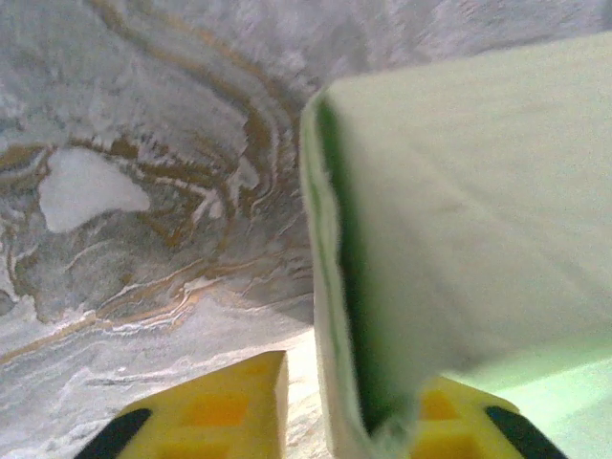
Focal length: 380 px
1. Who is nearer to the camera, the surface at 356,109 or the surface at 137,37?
surface at 137,37
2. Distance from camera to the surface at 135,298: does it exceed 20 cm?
nope
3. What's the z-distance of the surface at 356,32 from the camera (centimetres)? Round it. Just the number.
10
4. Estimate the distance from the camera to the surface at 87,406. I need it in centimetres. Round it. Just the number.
10
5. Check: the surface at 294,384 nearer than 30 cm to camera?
yep
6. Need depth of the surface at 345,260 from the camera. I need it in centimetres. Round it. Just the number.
12
